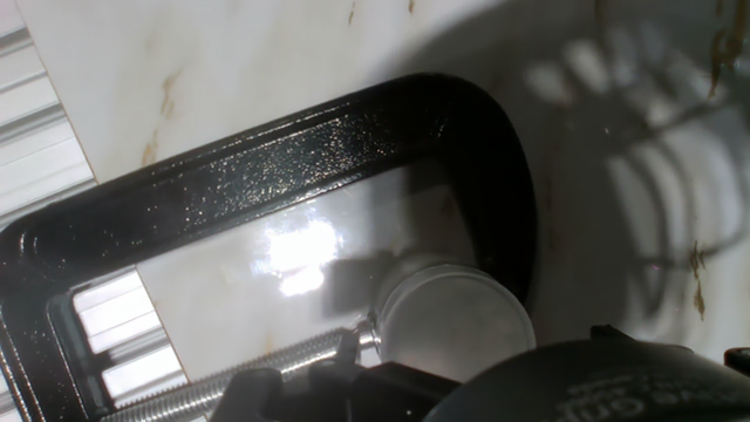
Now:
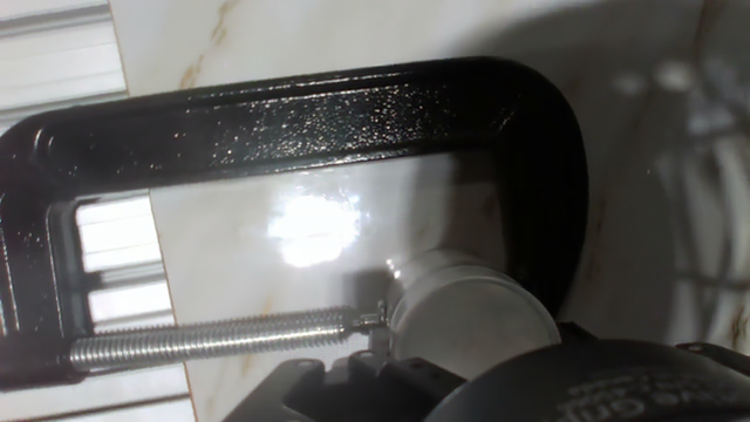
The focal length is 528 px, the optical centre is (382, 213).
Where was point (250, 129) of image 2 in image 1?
[214, 188]
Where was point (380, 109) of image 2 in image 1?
[328, 143]
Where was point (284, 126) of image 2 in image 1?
[244, 177]
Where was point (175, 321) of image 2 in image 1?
[187, 379]
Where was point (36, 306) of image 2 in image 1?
[56, 395]
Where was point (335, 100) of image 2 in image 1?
[286, 144]
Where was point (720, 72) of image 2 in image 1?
[622, 38]
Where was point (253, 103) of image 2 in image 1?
[212, 164]
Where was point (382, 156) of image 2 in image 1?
[339, 184]
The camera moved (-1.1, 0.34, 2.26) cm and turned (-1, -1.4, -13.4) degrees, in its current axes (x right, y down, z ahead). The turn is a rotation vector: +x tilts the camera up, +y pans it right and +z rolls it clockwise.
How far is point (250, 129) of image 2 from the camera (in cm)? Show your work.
Match in image 1: (214, 188)
Lens distortion: small
Corrected for the turn = (214, 188) rotated by (1, 1.4, 13.4) degrees = (239, 142)
Parallax in y = 142 - 129 = 13 px
Pixels from centre = 142 - 213 = -71 px
Depth = (focal length · move down - pixels from centre · move ahead) / parallax = (528 · 0.34 - (-71) · 2.26) / 13 = (179.52 - (-160.46)) / 13 = 339.98 / 13 = 26.2 cm
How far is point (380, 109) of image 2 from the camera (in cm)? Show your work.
Match in image 1: (328, 143)
Lens distortion: small
Corrected for the turn = (328, 143) rotated by (1, 1.4, 13.4) degrees = (360, 125)
Parallax in x = 360 - 380 = -20 px
Pixels from centre = 360 - 382 = -22 px
Depth = (focal length · move right - pixels from centre · move ahead) / parallax = (528 · (-1.1) - (-22) · 2.26) / (-20) = (-580.8 - (-49.72)) / (-20) = -531.08 / (-20) = 26.6 cm
